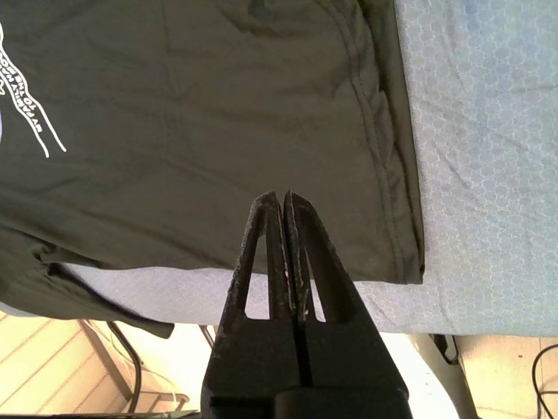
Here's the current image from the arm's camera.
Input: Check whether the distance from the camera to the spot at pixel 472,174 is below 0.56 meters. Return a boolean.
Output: true
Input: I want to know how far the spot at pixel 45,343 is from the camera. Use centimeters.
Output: around 136.9 centimeters
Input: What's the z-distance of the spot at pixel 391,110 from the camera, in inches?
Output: around 10.0 inches
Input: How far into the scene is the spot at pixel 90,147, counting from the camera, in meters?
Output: around 0.344 meters
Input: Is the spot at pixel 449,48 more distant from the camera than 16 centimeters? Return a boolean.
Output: true
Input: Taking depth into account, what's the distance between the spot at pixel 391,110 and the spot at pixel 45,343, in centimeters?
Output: around 159.5 centimeters
